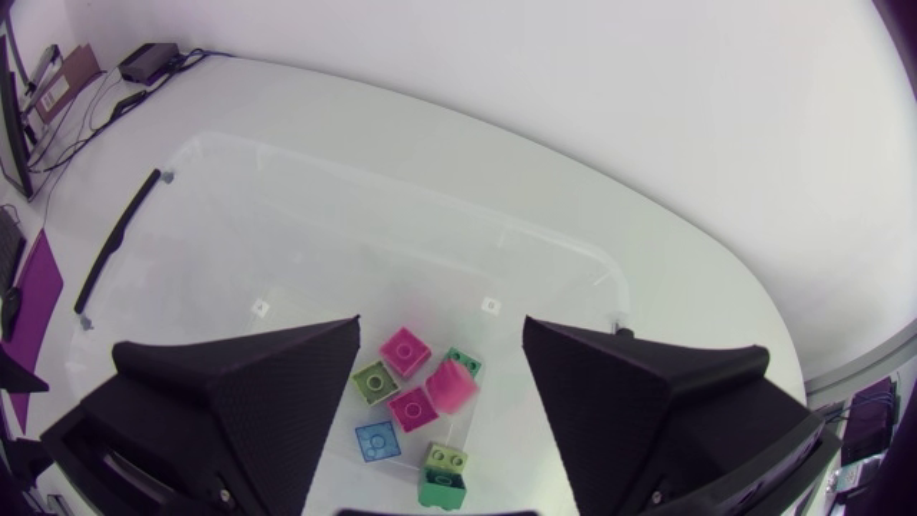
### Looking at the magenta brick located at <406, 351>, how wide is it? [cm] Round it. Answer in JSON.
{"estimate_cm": 3}

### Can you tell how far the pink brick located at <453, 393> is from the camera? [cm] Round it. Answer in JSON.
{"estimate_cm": 22}

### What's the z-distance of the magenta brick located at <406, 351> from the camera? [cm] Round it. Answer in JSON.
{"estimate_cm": 27}

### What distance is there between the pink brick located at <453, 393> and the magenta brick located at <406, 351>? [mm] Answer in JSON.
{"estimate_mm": 61}

